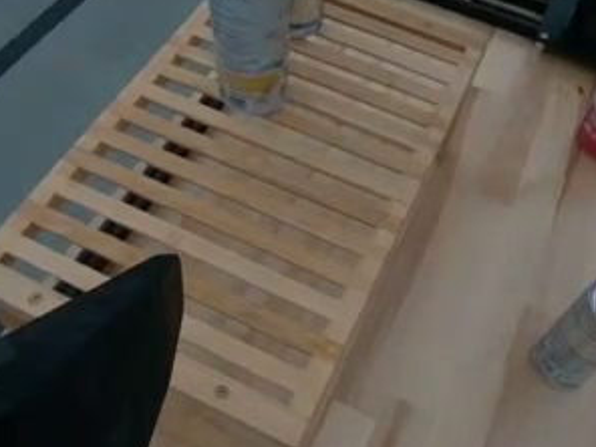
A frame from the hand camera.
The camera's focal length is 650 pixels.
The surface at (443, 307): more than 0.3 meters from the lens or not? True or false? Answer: true
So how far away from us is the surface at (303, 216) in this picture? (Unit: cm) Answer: 48.2 centimeters
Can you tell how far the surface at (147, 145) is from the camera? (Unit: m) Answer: 0.510 meters
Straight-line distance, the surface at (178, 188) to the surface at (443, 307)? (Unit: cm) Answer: 28.4 centimeters
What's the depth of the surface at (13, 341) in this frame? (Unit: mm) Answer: 76 millimeters
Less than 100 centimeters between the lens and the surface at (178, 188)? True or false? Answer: true
